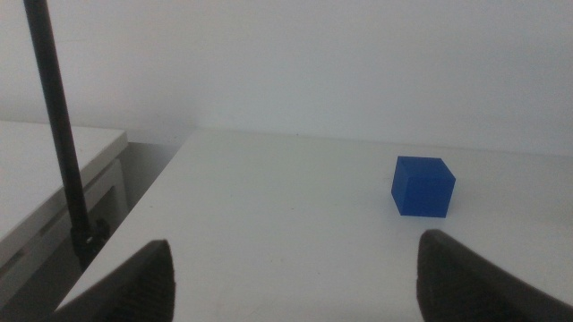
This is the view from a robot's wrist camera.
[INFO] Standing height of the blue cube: 54mm.
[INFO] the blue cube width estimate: 67mm.
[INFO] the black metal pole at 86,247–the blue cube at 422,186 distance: 396mm.
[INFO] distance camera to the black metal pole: 485mm.
